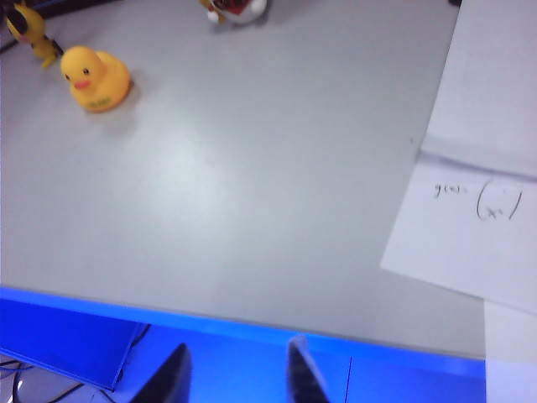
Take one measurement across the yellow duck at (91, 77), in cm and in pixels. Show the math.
Real size ~ 4.2 cm
Edge pixels: (73, 96), (113, 56)
Size in pixels = sqrt((113 - 73)**2 + (96 - 56)**2) = 57 px
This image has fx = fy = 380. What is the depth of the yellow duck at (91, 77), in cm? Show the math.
Depth = focal length * real size / size in pixels = 380 * 4.2 / 57 = 28.0 cm
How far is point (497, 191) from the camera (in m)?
0.17
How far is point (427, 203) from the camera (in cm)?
17.7
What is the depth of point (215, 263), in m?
0.19
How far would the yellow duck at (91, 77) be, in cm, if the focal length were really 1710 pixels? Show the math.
Depth = focal length * real size / size in pixels = 1710 * 4.2 / 57 = 126.0 cm
